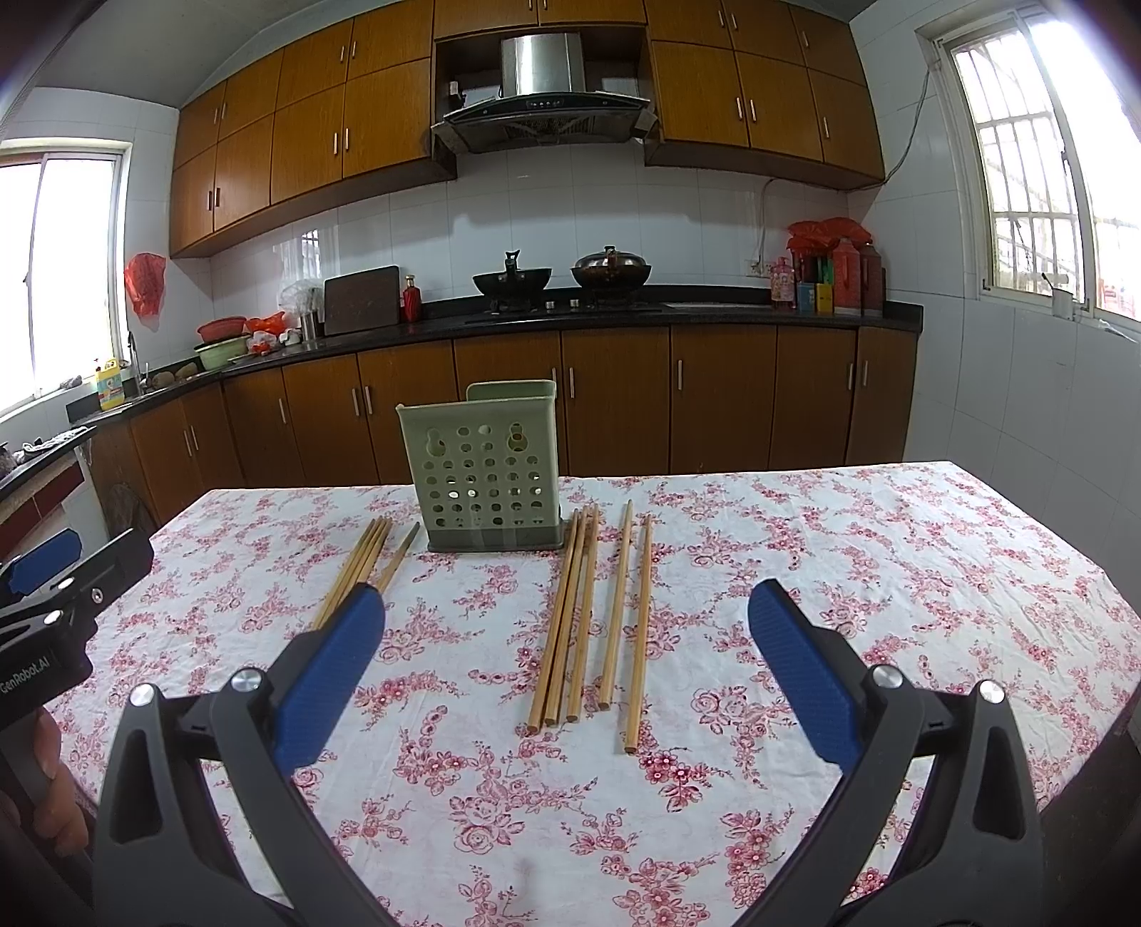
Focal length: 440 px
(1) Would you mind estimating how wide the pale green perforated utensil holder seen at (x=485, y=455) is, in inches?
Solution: About 5.1 inches, judging by the image.
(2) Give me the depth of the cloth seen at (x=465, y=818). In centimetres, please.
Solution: 16.2 centimetres or so.
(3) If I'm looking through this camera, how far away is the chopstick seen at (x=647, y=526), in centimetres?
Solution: Around 42.1 centimetres.
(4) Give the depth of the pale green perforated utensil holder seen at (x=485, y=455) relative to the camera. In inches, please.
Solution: The camera is 14.2 inches from the pale green perforated utensil holder seen at (x=485, y=455).
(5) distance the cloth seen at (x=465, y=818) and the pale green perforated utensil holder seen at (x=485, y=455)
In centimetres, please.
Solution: I get 27.3 centimetres.
